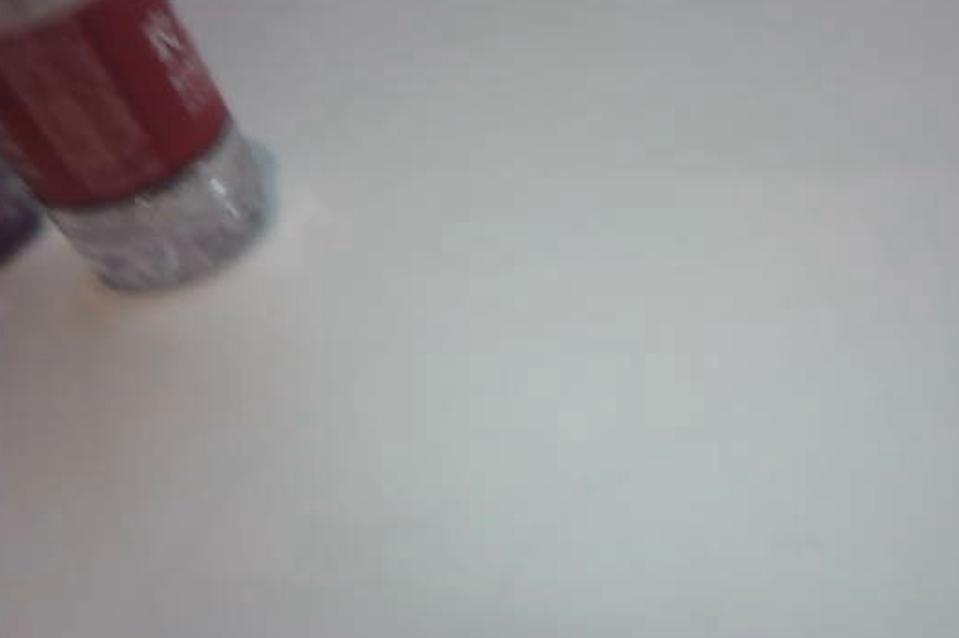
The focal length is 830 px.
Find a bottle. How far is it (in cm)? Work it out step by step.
Position in the image: (103, 104)
Edge pixels: (3, 155), (198, 52)
Span in pixels = √((198 − 3)² + (155 − 52)²) = 221 px
Physical span ≈ 6.1 cm
Distance = focal length × physical span ÷ span in pixels = 830 × 6.1 ÷ 221 = 22.9 cm
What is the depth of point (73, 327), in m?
0.264
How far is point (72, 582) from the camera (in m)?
0.198
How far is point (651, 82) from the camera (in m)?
0.302
